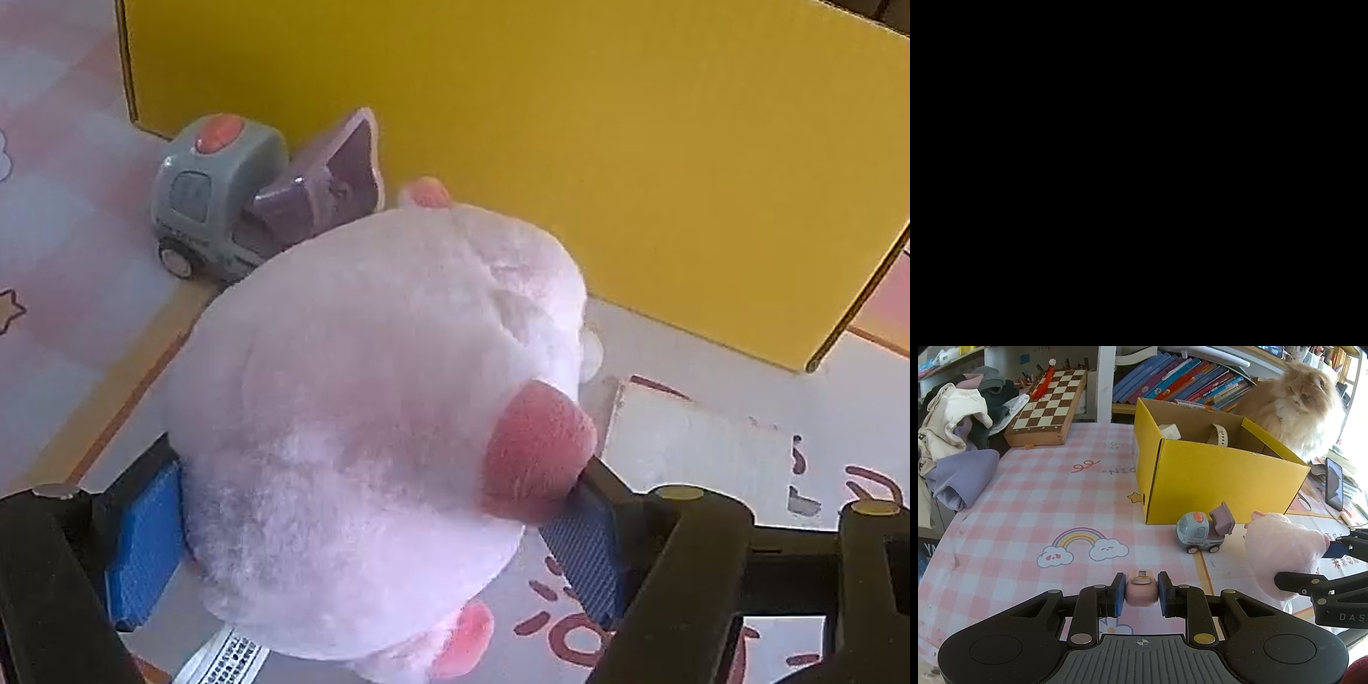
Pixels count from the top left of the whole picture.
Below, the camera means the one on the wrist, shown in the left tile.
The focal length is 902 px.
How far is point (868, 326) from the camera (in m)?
0.268
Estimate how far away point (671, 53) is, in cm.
19.8
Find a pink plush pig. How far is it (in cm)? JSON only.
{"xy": [383, 449], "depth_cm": 11.5}
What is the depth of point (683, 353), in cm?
25.5
